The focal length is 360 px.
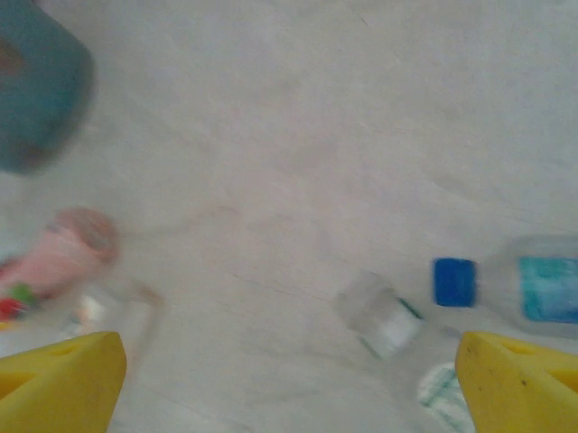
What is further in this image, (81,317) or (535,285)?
(81,317)

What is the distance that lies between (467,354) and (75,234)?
0.351m

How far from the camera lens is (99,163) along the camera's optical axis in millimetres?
424

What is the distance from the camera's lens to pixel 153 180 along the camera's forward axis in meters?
0.382

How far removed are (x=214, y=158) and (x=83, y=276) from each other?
19.1cm

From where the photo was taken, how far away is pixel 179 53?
41.4 cm

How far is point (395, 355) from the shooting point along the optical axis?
0.251 meters

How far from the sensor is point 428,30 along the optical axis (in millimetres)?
299

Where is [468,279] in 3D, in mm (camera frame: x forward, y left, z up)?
(208, -108, -36)

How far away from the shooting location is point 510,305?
9.11 inches

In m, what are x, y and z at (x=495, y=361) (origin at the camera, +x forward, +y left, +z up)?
(0.077, -0.046, -0.032)

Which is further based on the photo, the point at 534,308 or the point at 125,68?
the point at 125,68

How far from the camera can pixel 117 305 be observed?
307 mm

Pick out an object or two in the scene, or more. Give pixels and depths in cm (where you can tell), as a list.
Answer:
- clear bottle [384, 316]
- blue-capped bottle [515, 288]: 23.2 cm

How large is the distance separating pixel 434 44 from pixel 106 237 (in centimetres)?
36.2

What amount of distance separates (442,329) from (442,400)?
68mm

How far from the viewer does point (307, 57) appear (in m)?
0.341

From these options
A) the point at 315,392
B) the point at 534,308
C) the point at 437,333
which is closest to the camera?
the point at 534,308
